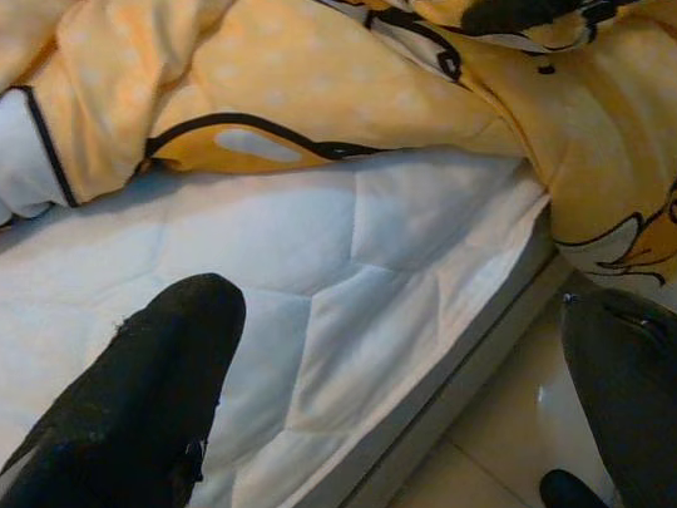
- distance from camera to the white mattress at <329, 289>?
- ~322 mm.
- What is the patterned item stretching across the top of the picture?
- It is a yellow blanket or duvet with a cartoon-style print.
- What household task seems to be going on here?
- Making the bed
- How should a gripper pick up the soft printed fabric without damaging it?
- Pinch a loose fold gently and lift slowly so the fabric doesn't snag or tear.
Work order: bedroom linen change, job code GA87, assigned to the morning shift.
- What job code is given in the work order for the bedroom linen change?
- The job code is GA87.
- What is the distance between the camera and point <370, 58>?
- ~312 mm.
